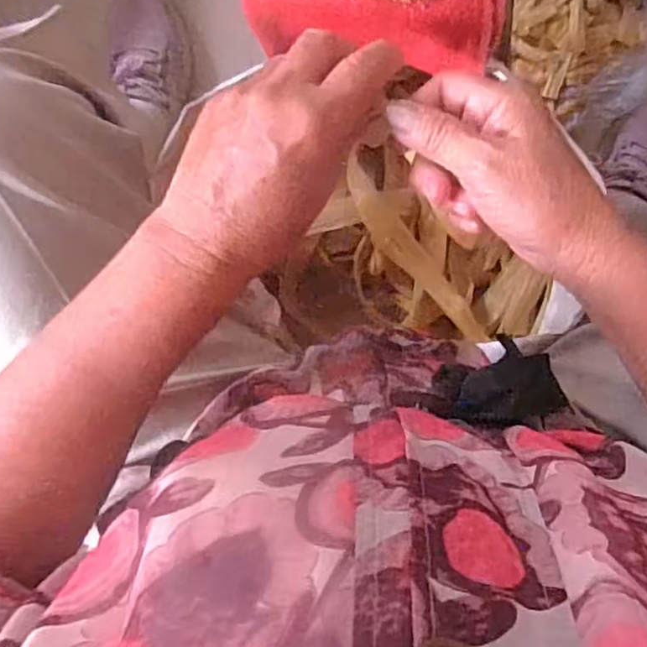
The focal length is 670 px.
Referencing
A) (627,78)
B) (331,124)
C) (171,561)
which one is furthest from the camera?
(627,78)

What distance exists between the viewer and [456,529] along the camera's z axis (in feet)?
0.763

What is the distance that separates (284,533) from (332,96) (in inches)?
7.34

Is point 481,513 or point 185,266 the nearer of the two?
point 481,513

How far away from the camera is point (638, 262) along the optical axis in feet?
0.935

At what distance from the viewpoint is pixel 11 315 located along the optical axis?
1.343ft

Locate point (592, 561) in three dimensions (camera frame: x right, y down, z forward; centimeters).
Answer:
(9.2, 8.1, 21.7)

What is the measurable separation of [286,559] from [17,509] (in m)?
0.153

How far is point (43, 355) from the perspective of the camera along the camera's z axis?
0.325 meters

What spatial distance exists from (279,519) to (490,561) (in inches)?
2.84

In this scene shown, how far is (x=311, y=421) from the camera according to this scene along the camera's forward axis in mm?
290

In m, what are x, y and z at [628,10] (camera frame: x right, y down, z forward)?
(0.334, -0.342, 0.680)

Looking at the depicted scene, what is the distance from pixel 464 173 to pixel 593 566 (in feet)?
0.579

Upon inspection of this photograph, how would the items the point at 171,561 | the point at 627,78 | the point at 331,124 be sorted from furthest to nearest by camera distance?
1. the point at 627,78
2. the point at 331,124
3. the point at 171,561

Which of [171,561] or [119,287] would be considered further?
[119,287]

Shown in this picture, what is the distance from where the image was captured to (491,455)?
0.278m

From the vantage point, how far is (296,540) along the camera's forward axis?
0.221 metres

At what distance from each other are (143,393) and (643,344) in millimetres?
240

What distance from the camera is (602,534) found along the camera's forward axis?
22.6cm

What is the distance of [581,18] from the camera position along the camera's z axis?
0.685m

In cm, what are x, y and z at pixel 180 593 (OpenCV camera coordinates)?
(-4.1, 8.2, 21.7)

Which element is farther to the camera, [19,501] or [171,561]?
[19,501]

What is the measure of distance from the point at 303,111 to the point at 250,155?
0.031 metres
